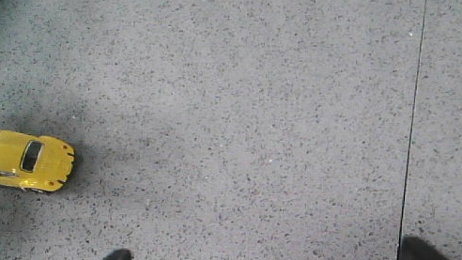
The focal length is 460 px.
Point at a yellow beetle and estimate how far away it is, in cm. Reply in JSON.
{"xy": [7, 158], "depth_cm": 36.5}
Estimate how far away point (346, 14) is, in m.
0.42
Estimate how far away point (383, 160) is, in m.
0.36
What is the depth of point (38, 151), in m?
0.38
